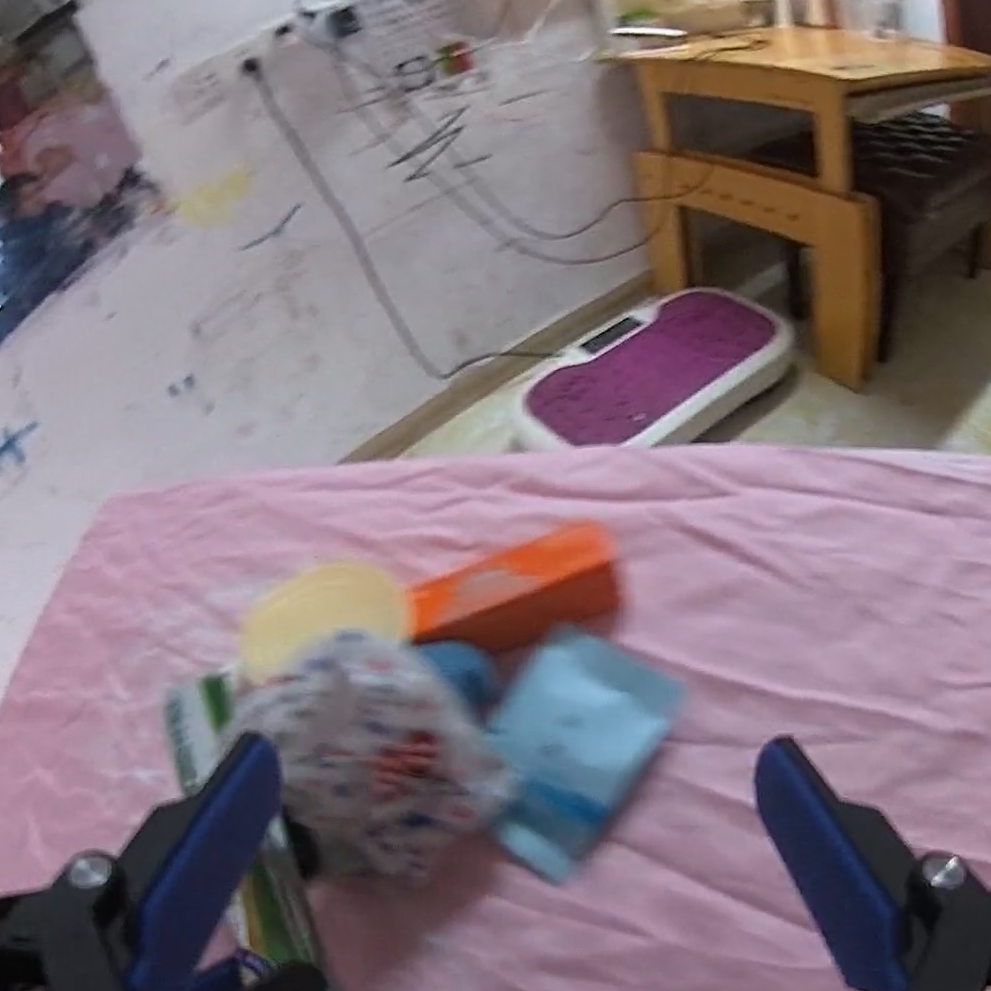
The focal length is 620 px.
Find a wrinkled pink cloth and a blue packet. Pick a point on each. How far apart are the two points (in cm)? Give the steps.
Wrinkled pink cloth: at (857, 602), depth ≈ 19.0 cm
Blue packet: at (577, 742), depth ≈ 18.2 cm
Offset in the image plane ≈ 10.8 cm
Depth offset = 19.0 − 18.2 = 0.8 cm
Distance = √(offset in the image plane² + depth offset²) = √(10.8² + 0.8²) = 10.8 cm
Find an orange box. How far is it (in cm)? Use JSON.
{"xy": [517, 587], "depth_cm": 20.6}
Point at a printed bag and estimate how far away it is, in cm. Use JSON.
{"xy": [387, 752], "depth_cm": 15.5}
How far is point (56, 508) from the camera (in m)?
1.041
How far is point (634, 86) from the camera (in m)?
1.138
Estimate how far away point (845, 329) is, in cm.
113.1
